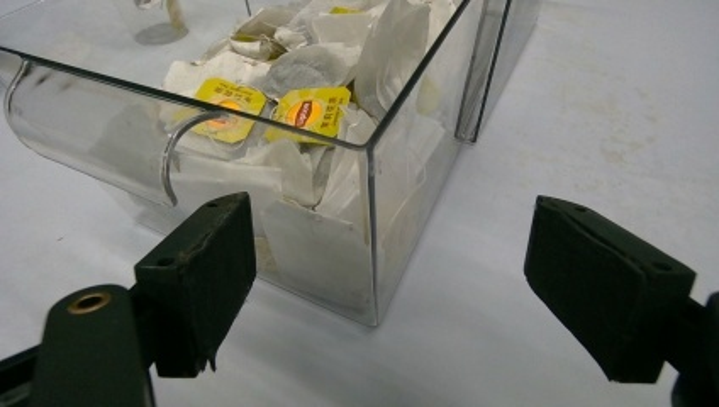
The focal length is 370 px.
At what distance from the camera does the spot at pixel column 185, row 183 appear?
a. 208 millimeters
b. 127 millimeters
c. 340 millimeters
d. 78 millimeters

b.

Which has the larger depth value, the spot at pixel column 568, row 317 or the spot at pixel column 73, row 263?
a. the spot at pixel column 73, row 263
b. the spot at pixel column 568, row 317

a.

Report the depth difference of the spot at pixel column 572, row 195 with respect to the spot at pixel column 323, row 246.
a. 70 millimeters
b. 27 millimeters
c. 43 millimeters

a.

What is the direct line distance between the spot at pixel column 87, row 256 and the spot at pixel column 73, row 263?

6 millimeters.

What depth does the camera see the spot at pixel column 87, row 256 at?
a. 179 millimeters
b. 72 millimeters
c. 282 millimeters
d. 114 millimeters

a.

How long would a straight line from the spot at pixel column 117, row 270 to the spot at pixel column 185, row 183 be?
a. 81 millimeters
b. 362 millimeters
c. 171 millimeters
d. 763 millimeters

a.

